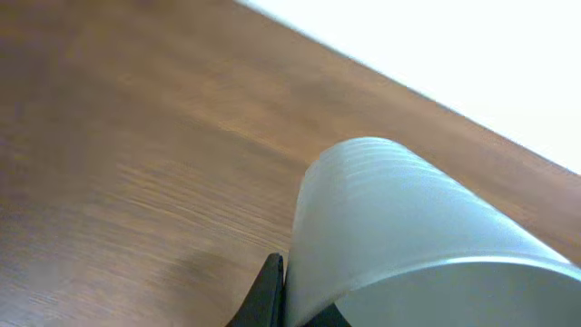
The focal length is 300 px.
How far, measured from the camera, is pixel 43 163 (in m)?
0.283

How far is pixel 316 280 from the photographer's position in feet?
0.221

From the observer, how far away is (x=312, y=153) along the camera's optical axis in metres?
0.353

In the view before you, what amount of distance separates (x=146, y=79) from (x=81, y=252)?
186mm

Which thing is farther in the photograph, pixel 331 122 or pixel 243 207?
pixel 331 122

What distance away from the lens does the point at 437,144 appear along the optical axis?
399 mm

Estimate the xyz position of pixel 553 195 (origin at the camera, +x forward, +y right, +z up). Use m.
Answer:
(0.448, 0.402, -0.048)

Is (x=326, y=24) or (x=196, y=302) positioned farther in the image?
(x=326, y=24)

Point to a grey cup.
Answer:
(409, 226)

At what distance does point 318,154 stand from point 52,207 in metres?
0.279

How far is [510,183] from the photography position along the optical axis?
428 millimetres

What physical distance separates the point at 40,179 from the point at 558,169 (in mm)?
682

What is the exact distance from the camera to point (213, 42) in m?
0.333

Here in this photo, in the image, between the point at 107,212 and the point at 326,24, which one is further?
the point at 326,24

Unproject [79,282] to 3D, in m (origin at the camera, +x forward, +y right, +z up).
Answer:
(0.283, -0.206, -0.114)

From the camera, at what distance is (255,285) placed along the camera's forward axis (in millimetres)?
72

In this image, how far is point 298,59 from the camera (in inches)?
14.07
